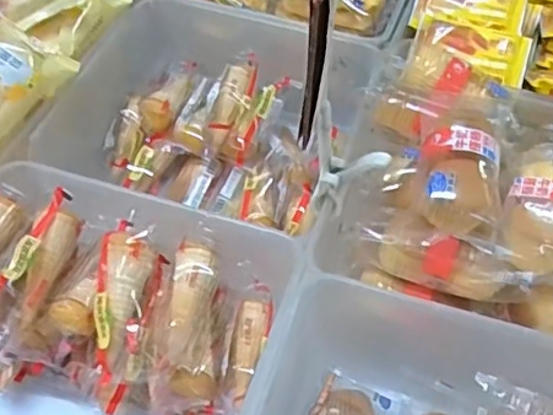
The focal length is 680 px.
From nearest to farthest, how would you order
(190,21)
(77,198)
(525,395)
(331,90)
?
(525,395) → (77,198) → (331,90) → (190,21)

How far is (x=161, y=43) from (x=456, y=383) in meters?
0.555

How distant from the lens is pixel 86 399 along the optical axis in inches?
24.57

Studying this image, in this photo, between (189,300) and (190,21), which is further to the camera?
(190,21)

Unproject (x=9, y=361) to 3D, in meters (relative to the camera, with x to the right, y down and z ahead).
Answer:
(-0.236, 0.136, 0.611)

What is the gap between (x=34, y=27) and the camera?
73.5cm

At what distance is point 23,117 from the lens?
0.694 m

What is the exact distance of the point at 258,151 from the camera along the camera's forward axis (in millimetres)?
828

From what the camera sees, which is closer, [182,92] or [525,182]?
[525,182]

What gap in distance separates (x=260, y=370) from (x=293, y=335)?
53 millimetres

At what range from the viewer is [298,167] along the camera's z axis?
805 mm

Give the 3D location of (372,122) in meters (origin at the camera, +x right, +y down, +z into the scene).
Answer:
(0.098, -0.087, 0.694)

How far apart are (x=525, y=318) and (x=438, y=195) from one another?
14.7 cm

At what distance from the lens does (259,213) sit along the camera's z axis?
738mm

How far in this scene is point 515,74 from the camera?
2.574 feet

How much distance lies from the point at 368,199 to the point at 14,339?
1.115ft

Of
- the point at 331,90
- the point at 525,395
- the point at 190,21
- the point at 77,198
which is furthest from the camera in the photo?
the point at 190,21

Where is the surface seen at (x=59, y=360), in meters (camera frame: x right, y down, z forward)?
(-0.183, 0.129, 0.583)

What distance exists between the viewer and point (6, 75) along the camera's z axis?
2.158 ft

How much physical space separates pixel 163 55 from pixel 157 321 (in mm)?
431

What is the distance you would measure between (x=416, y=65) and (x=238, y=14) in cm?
28.4

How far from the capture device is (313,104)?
48.1cm

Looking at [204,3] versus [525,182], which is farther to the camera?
[204,3]
